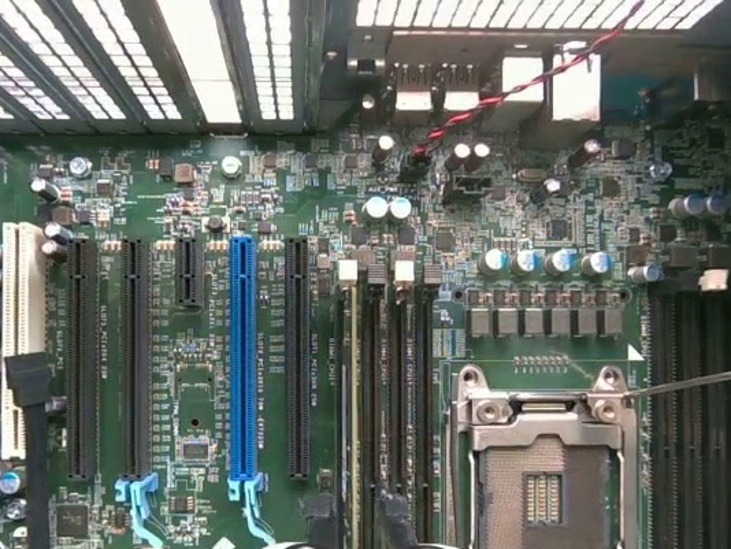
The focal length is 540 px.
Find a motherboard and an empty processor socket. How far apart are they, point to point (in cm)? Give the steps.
Motherboard: pixel (197, 410), depth ≈ 20.7 cm
Empty processor socket: pixel (544, 481), depth ≈ 20.7 cm
Difference across the image ≈ 13.6 cm
Depth difference = 20.7 - 20.7 = 0.0 cm
Total distance = √(difference across the image² + depth difference²) = √(13.6² + 0.0²) = 13.6 cm
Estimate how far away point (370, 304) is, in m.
0.205
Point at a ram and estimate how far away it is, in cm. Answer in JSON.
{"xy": [353, 410], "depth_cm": 20.6}
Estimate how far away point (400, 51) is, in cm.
18.5
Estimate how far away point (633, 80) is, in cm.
20.1
